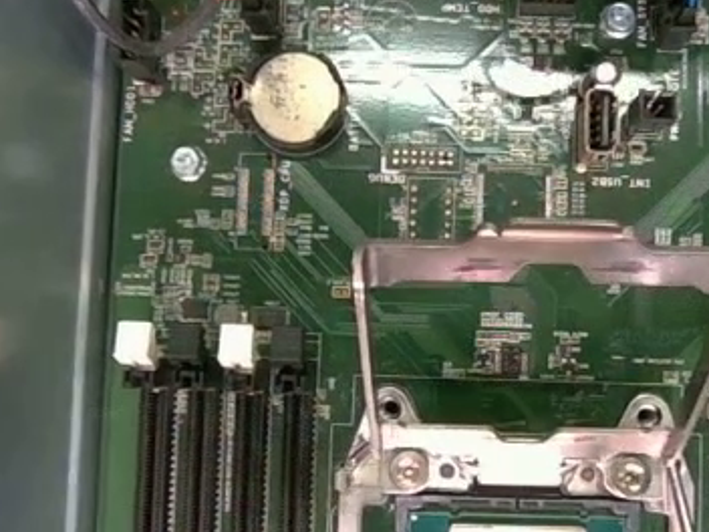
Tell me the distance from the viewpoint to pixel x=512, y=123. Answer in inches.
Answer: Roughly 6.9 in.
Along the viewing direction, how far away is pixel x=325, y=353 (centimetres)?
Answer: Roughly 17.5 cm.
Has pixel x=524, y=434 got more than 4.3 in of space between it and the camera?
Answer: Yes.
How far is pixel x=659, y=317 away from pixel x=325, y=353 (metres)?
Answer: Roughly 0.073 m.
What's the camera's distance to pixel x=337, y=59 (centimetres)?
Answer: Roughly 18.2 cm.
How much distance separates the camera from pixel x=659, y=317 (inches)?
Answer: Roughly 6.6 in.
